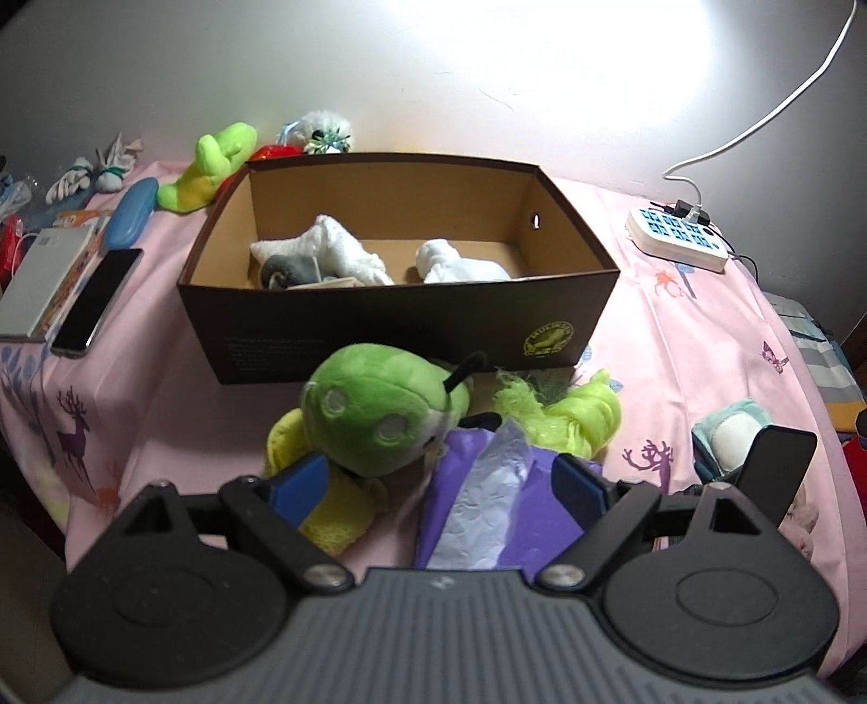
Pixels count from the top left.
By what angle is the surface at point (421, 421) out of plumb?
Approx. 21°
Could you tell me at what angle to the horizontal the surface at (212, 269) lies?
Approx. 90°
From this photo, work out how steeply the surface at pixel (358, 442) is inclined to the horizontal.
Approx. 63°
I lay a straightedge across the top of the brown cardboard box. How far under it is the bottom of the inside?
Approx. 11.0 cm
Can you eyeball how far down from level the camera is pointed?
Approx. 49°
